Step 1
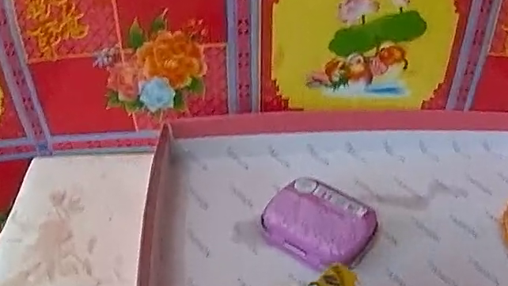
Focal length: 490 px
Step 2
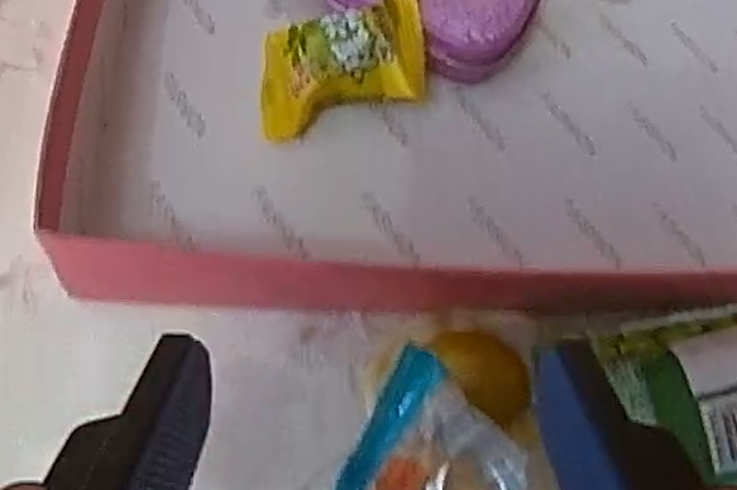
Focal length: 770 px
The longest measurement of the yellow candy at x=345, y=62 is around 4 centimetres.
